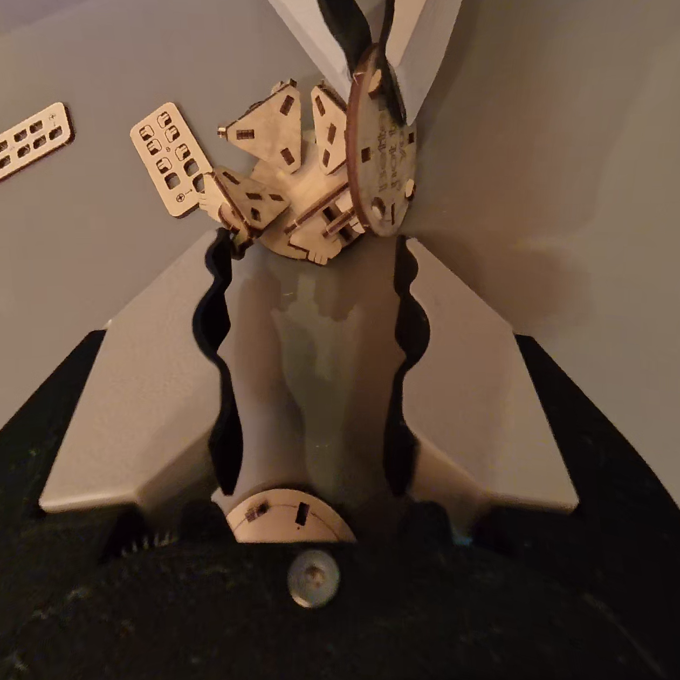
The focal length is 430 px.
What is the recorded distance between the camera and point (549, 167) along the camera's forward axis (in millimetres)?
147

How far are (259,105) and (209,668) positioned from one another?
0.143m

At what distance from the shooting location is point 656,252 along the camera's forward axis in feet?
0.451

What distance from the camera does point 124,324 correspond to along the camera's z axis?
0.092 meters

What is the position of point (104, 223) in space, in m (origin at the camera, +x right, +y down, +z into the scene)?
(-0.104, -0.052, 0.179)

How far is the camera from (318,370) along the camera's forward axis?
15.4cm

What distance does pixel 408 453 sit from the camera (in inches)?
3.00

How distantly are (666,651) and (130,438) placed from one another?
74 mm

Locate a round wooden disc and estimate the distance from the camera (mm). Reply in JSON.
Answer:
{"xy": [382, 161], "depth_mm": 115}

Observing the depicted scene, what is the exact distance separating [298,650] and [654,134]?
0.174 meters

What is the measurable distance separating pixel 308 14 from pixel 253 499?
0.461ft

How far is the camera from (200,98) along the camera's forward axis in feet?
0.586

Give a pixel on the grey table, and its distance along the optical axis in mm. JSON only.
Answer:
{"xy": [644, 157], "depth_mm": 141}

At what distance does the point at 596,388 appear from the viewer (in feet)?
0.449

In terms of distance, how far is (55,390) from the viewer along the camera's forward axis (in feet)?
0.256

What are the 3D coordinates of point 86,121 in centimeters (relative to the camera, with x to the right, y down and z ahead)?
(-12.2, -10.6, 18.9)
